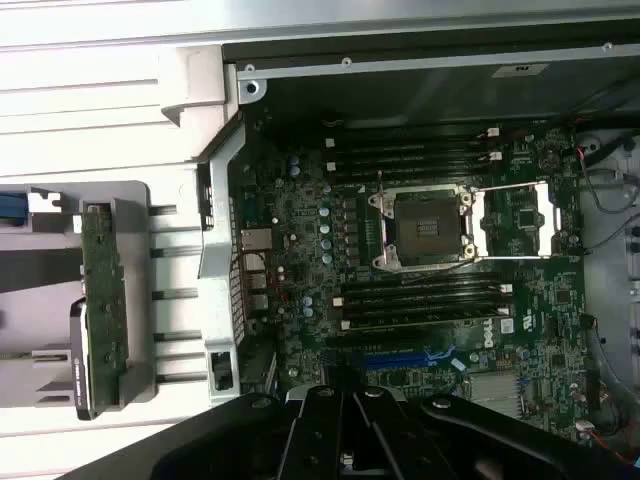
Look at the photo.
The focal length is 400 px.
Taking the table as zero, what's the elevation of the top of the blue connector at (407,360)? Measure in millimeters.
26 mm
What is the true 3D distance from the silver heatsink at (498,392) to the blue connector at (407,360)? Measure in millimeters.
88 mm
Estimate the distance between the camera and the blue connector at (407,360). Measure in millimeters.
353 mm
